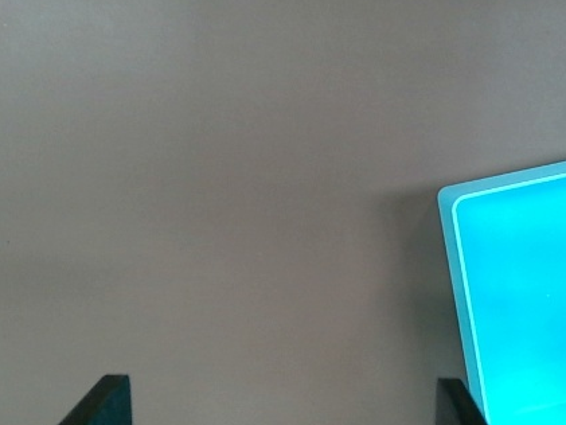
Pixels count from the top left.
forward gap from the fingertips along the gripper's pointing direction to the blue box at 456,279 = 38.6 cm
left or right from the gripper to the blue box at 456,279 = right
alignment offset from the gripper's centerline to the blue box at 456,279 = right by 15.7 cm, then down by 7.0 cm
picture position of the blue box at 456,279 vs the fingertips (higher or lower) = higher
